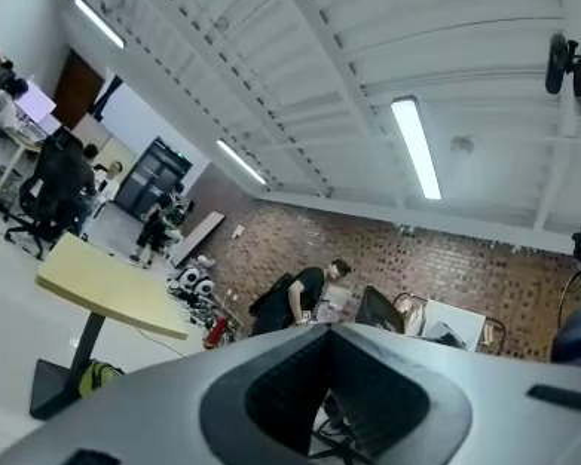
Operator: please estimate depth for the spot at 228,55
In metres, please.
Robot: Estimated at 2.0 m.
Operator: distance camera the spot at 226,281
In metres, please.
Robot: I'd say 4.1 m.
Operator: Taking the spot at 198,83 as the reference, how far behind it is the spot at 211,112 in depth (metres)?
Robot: 0.6 m.
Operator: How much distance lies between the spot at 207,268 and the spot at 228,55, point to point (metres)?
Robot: Around 3.9 m.
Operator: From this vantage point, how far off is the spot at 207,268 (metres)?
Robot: 4.7 m, roughly.
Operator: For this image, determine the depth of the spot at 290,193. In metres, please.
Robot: It's 4.3 m away.
